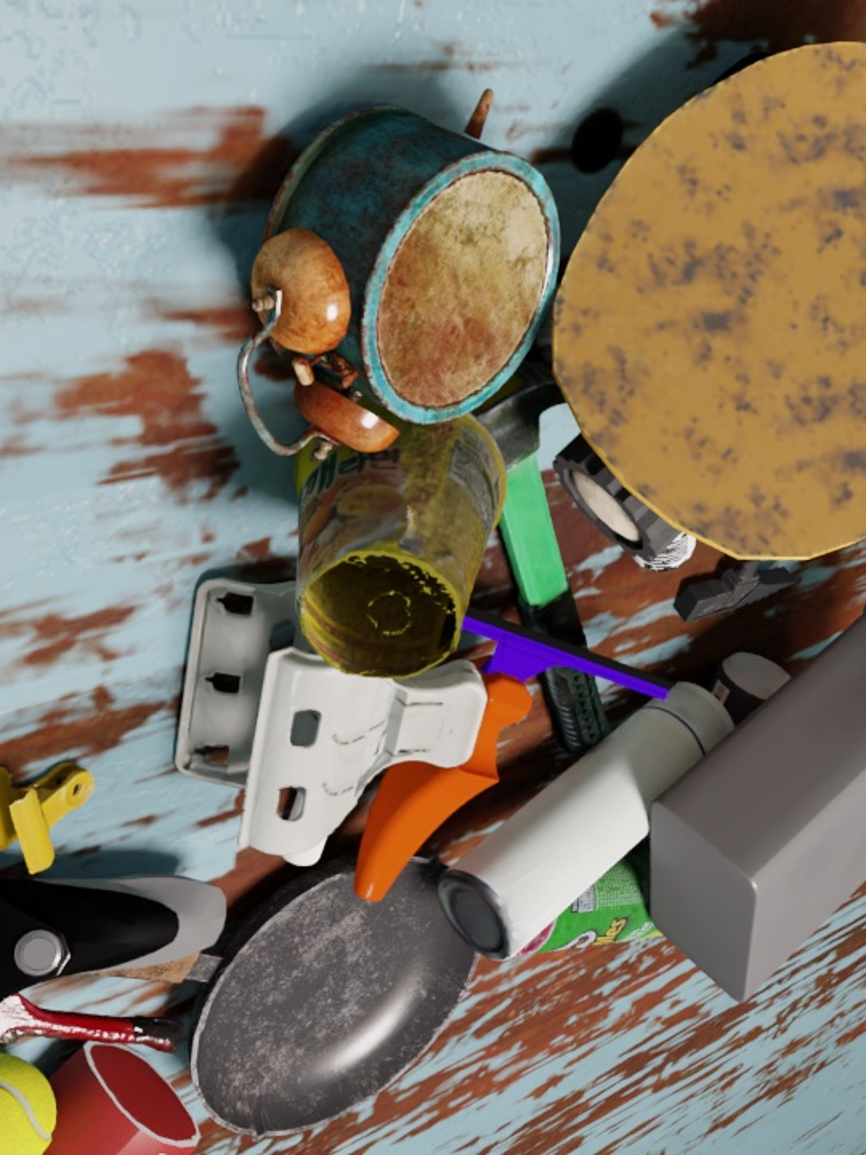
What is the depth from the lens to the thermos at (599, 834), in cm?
94.0
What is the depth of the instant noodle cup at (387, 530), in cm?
64.3
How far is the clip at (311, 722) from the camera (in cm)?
70.5
